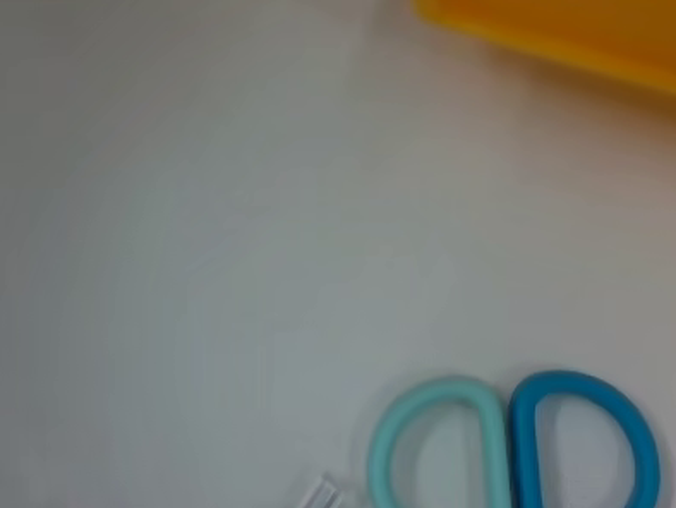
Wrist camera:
What's the camera depth reading for the point at (285, 19)?
around 0.220 m
Estimate, in the real 3D scene, the distance from the point at (285, 19) to the point at (223, 253).
around 0.052 m
How far into the scene is the point at (196, 333), counting from the camera?
around 0.205 m
dist the point at (6, 198) to the point at (196, 333)?
around 0.050 m
the depth at the point at (6, 198)?
around 0.214 m
The point at (223, 253) closer than 0.09 m to the lens? (yes/no)
no
Estimate depth: the point at (249, 366).
around 0.203 m
